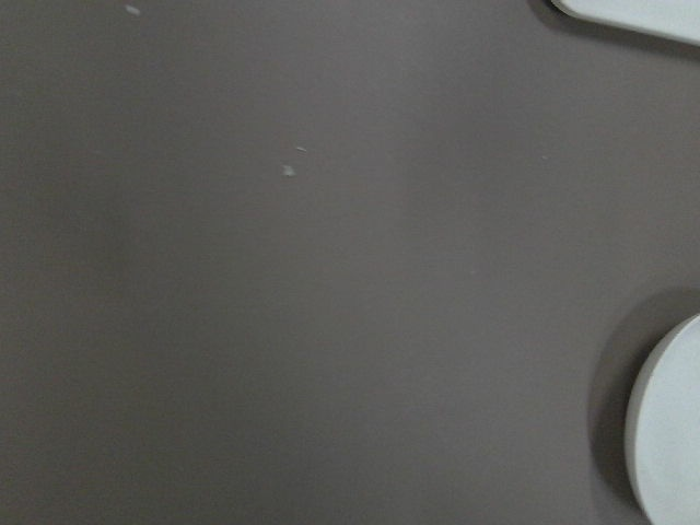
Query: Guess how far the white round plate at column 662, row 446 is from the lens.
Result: 40.4 centimeters
